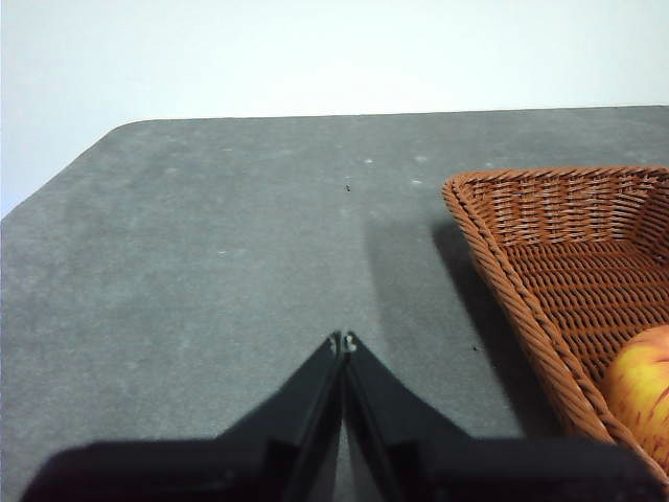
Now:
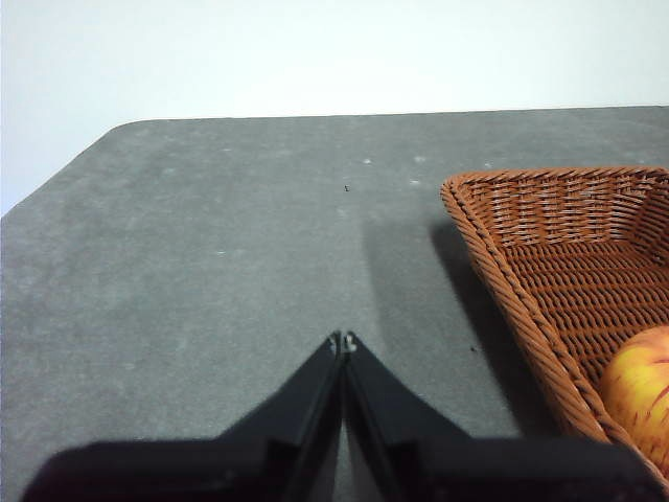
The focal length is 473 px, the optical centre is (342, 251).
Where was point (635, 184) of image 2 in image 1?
[636, 184]
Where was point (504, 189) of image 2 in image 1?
[505, 189]
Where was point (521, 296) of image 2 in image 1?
[523, 295]
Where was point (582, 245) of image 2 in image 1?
[584, 244]
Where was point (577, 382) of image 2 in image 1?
[580, 381]
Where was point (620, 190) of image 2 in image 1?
[622, 190]
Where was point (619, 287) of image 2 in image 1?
[620, 286]
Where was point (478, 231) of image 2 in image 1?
[480, 231]
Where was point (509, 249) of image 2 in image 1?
[511, 248]
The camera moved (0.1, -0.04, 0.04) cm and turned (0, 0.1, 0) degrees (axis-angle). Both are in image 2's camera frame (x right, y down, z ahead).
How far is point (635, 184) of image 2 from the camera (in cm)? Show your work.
Match in image 1: (636, 184)
Lens distortion: small
Without the rotation = (636, 184) rotated by (0, -0.1, 0) degrees = (635, 184)
Parallax in x = 635 - 635 = 0 px, too small to triangulate
Depth ~ 38.5 cm
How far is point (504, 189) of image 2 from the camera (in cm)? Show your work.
Match in image 1: (505, 189)
Lens distortion: small
Without the rotation = (505, 189) rotated by (0, -0.1, 0) degrees = (504, 189)
Parallax in x = 504 - 504 = 0 px, too small to triangulate
Depth ~ 38.2 cm
